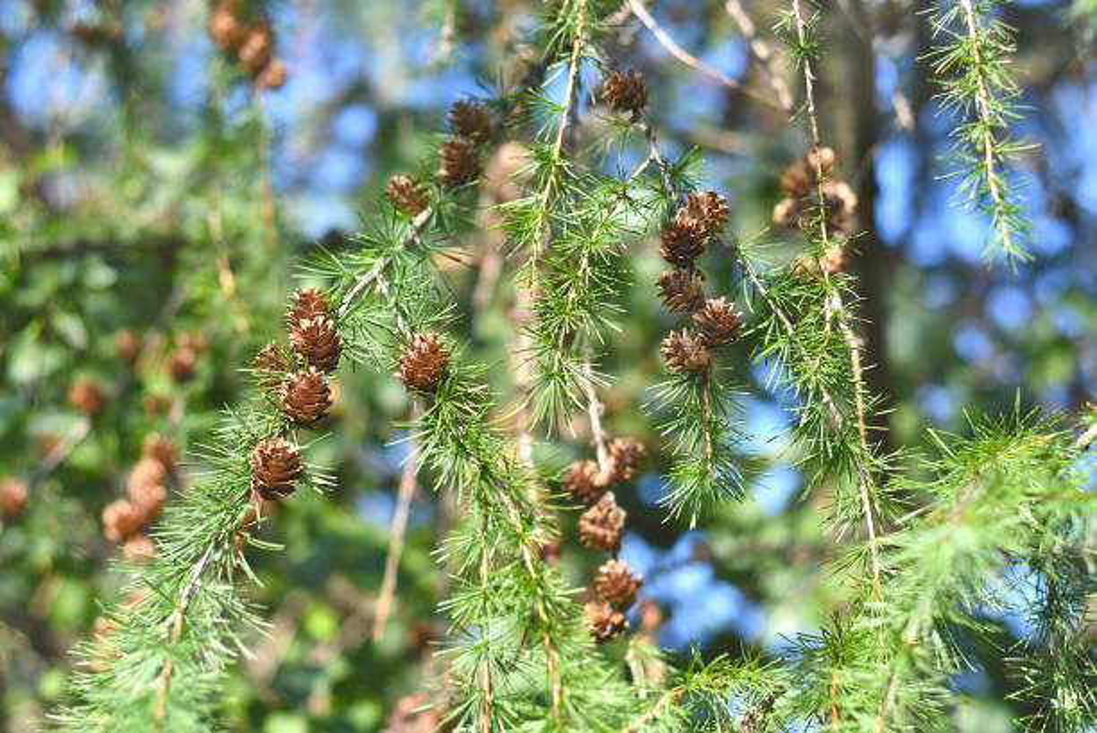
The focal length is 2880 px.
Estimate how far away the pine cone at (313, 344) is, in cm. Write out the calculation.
Endpoints: (319, 315), (319, 370)
Physical size ≈ 2.4 cm
Size in pixels = 370 − 315 = 55 px
Distance = focal length × physical size ÷ size in pixels = 2880 × 2.4 ÷ 55 = 125.7 cm
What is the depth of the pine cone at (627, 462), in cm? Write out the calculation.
Endpoints: (627, 437), (627, 480)
Physical size ≈ 2.0 cm
Size in pixels = 480 − 437 = 43 px
Distance = focal length × physical size ÷ size in pixels = 2880 × 2.0 ÷ 43 = 134.0 cm
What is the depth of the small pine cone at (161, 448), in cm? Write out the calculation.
Endpoints: (142, 441), (177, 459)
Physical size ≈ 2.3 cm
Size in pixels = √((177 − 142)² + (459 − 441)²) = 39 px
Distance = focal length × physical size ÷ size in pixels = 2880 × 2.3 ÷ 39 = 169.8 cm
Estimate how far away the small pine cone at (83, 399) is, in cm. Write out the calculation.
Endpoints: (69, 385), (103, 405)
Physical size ≈ 2.7 cm
Size in pixels = √((103 − 69)² + (405 − 385)²) = 39 px
Distance = focal length × physical size ÷ size in pixels = 2880 × 2.7 ÷ 39 = 199.4 cm
